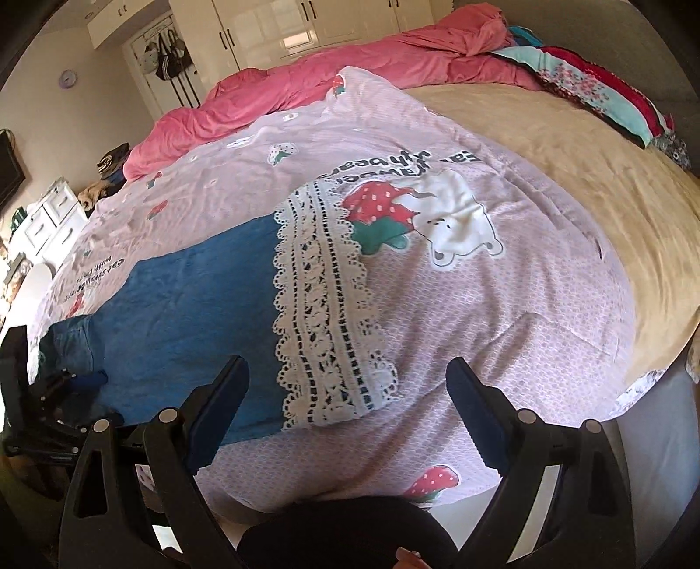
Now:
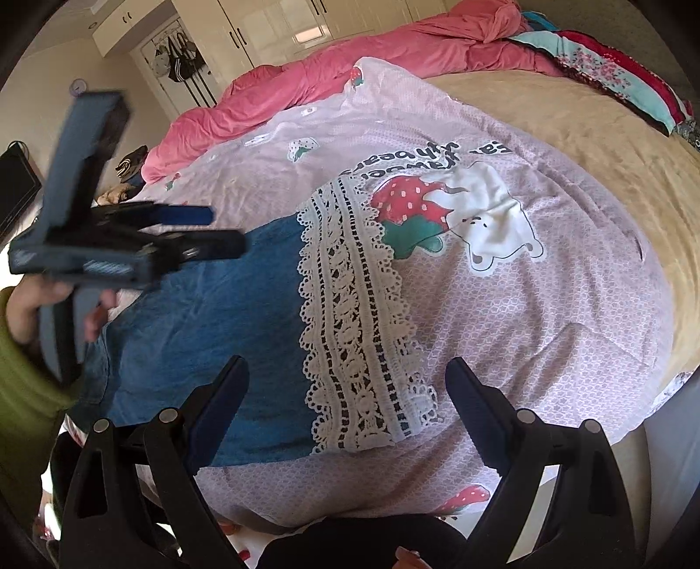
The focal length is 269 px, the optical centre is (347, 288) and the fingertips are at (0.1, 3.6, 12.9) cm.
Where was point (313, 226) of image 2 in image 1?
[288, 225]
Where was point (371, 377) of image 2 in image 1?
[336, 355]
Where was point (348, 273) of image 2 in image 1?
[319, 266]
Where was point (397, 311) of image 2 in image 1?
[361, 298]
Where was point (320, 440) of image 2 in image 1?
[290, 416]
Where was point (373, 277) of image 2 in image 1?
[341, 269]
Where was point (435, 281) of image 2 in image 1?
[399, 274]
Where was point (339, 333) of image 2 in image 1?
[309, 318]
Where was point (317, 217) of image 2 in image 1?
[293, 216]
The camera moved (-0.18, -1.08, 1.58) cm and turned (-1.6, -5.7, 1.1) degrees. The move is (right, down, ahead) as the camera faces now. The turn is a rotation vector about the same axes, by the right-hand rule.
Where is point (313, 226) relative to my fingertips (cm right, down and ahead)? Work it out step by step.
Same point in image 1: (288, 225)
Lens distortion: small
Corrected for the turn = (288, 225) rotated by (1.6, 5.7, -1.1) degrees = (314, 219)
Shift in y = 219 - 226 = -7 px, too small to triangulate
Estimated depth ~ 21.6 cm
Right of the camera ~ -2.9 cm
Down from the camera ~ -5.1 cm
From the fingertips = (right, down, depth) - fingertips = (-2.9, -5.1, 21.6) - (0.1, 3.6, 12.9) = (-3.0, -8.7, 8.7) cm
Is that point where the fingertips would close? no
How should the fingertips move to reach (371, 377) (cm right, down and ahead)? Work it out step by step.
Same point in image 1: (336, 355)
Lens distortion: small
Corrected for the turn = (336, 355) rotated by (1.6, 5.7, -1.1) degrees = (364, 347)
Shift in y = 347 - 377 = -30 px
Pixels from centre = 347 - 288 = 59 px
Depth = (focal length * move down - pixels from centre * move ahead) / shift = (269 * (-1.08) - 59 * 1.58) / (-30) = (-290.52 - 93.22) / (-30) = -383.74 / (-30) = 12.8 cm
Right of the camera ~ 1.2 cm
Down from the camera ~ 4.4 cm
From the fingertips = (right, down, depth) - fingertips = (1.2, 4.4, 12.8) - (0.1, 3.6, 12.9) = (1.1, 0.8, -0.1) cm
Is that point where the fingertips would close? yes
